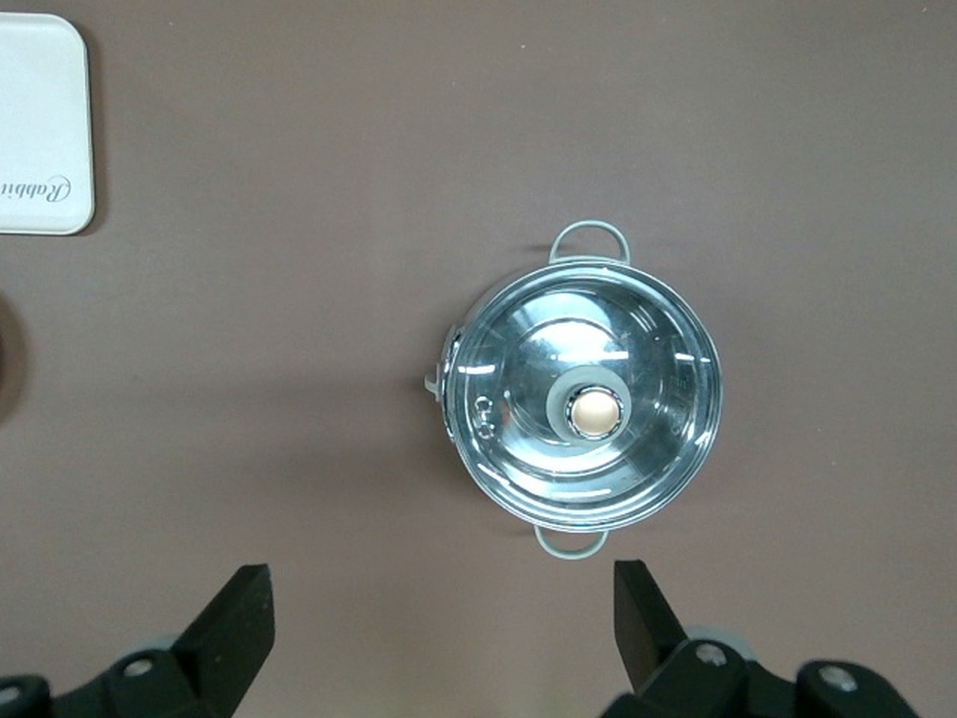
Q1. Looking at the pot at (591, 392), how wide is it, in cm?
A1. 23.9 cm

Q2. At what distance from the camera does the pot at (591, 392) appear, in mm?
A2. 461 mm

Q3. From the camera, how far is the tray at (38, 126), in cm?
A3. 60.4 cm

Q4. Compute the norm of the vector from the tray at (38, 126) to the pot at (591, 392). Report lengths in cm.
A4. 63.4 cm

